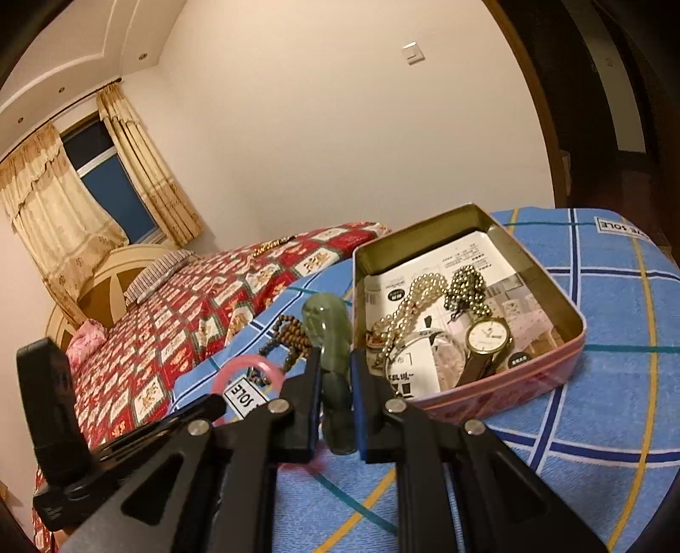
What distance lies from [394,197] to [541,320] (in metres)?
1.326

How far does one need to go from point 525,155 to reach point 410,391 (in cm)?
118.5

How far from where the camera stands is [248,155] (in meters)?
1.717

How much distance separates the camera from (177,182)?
6.148 feet

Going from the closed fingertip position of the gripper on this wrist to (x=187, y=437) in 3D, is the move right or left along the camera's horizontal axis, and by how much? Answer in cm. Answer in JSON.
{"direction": "left", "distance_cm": 4.3}

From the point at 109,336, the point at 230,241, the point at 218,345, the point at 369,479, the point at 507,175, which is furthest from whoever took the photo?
the point at 230,241

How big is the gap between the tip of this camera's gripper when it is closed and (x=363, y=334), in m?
0.088

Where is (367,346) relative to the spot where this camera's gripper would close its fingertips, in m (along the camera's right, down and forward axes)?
(0.029, 0.011, 0.088)

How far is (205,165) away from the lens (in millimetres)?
2022

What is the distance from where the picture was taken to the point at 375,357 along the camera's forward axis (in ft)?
0.675

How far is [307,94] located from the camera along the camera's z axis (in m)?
1.148

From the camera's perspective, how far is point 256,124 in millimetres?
1472

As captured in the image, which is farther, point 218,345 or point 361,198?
point 361,198

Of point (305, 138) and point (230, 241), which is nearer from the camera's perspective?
point (305, 138)

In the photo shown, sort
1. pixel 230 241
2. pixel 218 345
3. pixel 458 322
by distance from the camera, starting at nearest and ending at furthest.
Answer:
pixel 458 322 → pixel 218 345 → pixel 230 241

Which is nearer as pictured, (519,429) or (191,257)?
(519,429)

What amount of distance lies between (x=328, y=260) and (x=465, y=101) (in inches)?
39.34

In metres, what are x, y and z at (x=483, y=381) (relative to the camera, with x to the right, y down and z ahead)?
(0.076, 0.045, 0.109)

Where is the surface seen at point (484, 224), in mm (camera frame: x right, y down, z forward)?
(161, -70, 235)

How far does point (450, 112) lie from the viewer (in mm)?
859

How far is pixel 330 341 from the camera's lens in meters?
0.118

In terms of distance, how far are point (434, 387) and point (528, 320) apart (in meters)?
0.091

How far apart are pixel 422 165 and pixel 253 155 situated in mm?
1245

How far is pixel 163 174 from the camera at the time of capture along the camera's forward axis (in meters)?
1.712

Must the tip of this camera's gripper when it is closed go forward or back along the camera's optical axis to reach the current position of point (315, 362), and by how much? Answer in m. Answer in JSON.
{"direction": "back", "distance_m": 0.022}

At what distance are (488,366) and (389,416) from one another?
11.1 centimetres

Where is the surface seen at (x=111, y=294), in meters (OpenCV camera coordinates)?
(-1.725, 0.029, 1.501)
